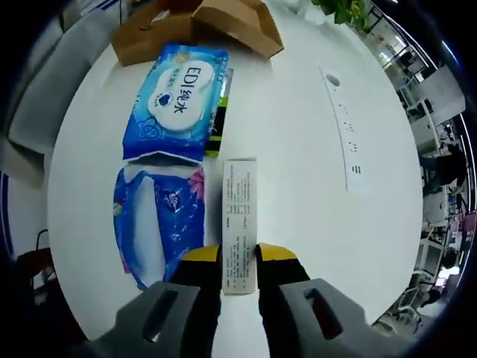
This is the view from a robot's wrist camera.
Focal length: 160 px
The slim white printed carton at (240, 212) is approximately 3 centimeters in width.
From the lens, the blue flowered soft pack at (159, 216) is about 11 centimeters away.
The blue flowered soft pack at (159, 216) and the slim white printed carton at (240, 212) are 7 centimeters apart.
Along the camera's viewing axis, the slim white printed carton at (240, 212) is 13 centimeters out.
